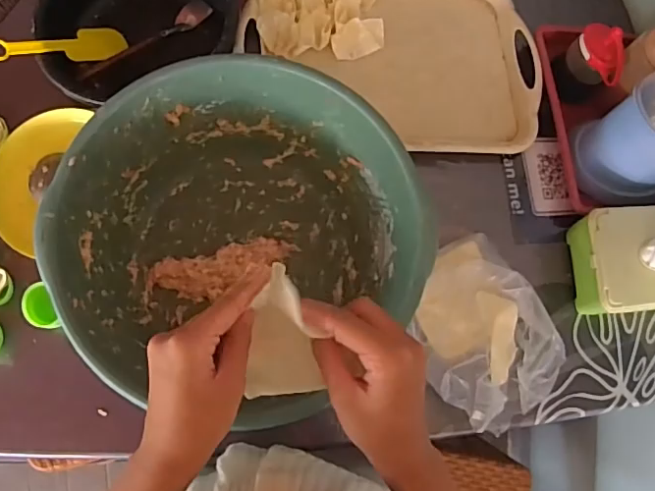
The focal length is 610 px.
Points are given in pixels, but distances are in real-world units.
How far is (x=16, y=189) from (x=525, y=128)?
622mm

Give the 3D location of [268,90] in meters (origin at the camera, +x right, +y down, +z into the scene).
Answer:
(-0.057, -0.156, 0.594)

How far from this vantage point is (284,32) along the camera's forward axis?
2.313 ft

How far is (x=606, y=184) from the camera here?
27.73 inches

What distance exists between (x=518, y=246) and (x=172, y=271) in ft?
1.335

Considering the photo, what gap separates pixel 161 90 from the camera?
0.560 m

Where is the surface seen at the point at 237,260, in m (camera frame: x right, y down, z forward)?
(-0.096, 0.017, 0.645)

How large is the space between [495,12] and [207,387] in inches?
25.88

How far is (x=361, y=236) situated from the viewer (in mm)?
651

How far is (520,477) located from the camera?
0.911m

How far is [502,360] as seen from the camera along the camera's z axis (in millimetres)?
657

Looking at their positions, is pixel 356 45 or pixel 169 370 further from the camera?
pixel 356 45

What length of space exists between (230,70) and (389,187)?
0.624 feet

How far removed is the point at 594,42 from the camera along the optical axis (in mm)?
662

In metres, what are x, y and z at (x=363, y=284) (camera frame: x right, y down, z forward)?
(0.038, 0.041, 0.644)

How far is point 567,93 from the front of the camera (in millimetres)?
726

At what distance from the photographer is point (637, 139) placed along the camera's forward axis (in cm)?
67.3

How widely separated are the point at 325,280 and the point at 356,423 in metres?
0.317

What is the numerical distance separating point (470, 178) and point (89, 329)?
46.9cm
